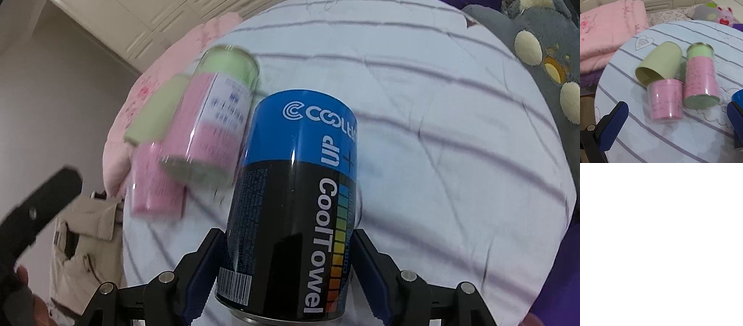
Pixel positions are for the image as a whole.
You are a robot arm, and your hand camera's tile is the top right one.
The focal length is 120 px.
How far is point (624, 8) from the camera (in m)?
1.038
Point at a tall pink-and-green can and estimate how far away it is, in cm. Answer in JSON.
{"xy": [702, 79], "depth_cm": 20.4}
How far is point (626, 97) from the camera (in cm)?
24.8
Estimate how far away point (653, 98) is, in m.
0.193
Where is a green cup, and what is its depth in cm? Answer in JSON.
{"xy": [659, 63], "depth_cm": 22.0}
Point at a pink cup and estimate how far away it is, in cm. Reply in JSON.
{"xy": [666, 102], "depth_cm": 18.6}
